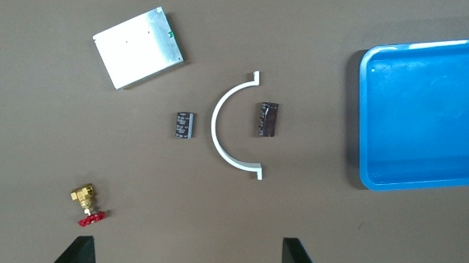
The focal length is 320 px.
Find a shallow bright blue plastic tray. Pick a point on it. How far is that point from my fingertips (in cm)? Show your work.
Where the fingertips would meet: at (188, 255), depth ~ 16.4 cm
Shallow bright blue plastic tray: at (413, 84), depth ~ 58.8 cm
Forward = object depth - fingertip depth = 58.8 - 16.4 = 42.4 cm
Right of the fingertips ~ 39.1 cm
Down from the fingertips ~ -15.7 cm
Total distance = sqrt(forward**2 + right**2 + down**2) = sqrt(42.4**2 + 39.1**2 + (-15.7)**2) = 59.8 cm
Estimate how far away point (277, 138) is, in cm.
60.9
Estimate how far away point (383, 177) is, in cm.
60.3
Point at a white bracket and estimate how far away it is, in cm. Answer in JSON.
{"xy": [247, 166], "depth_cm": 59.7}
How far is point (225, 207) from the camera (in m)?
0.63
